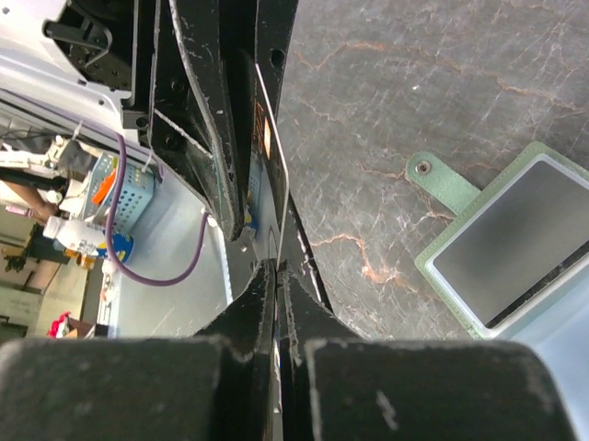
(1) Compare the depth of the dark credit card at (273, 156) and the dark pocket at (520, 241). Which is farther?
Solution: The dark pocket.
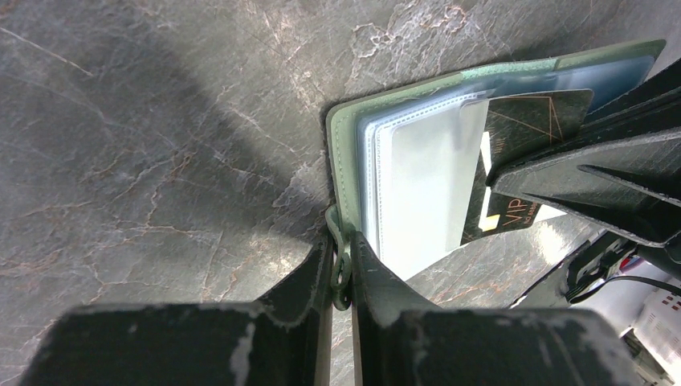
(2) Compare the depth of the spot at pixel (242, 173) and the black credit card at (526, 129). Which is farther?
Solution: The black credit card at (526, 129).
